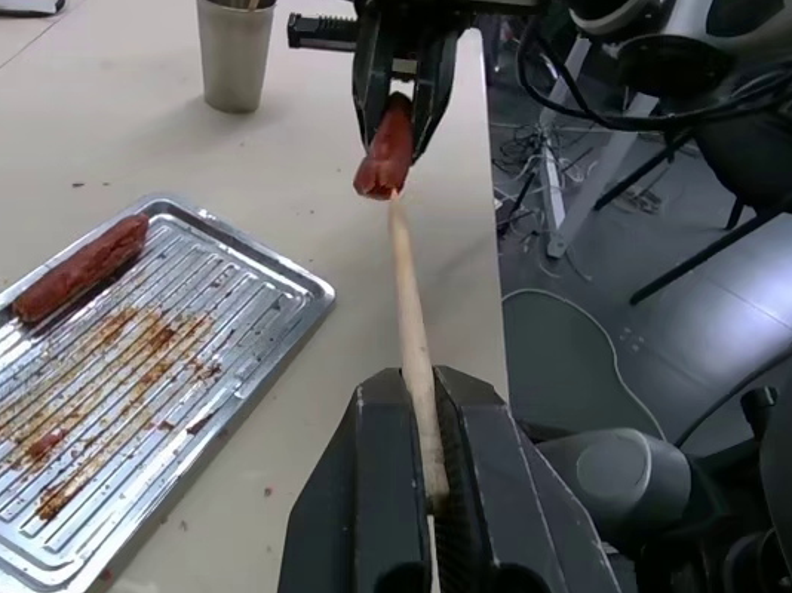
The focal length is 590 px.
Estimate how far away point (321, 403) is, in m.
0.309
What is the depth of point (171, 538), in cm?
24.9
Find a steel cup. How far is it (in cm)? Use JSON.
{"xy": [233, 48], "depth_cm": 42.4}
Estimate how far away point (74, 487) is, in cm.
24.9
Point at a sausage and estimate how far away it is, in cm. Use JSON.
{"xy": [386, 140], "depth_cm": 21.7}
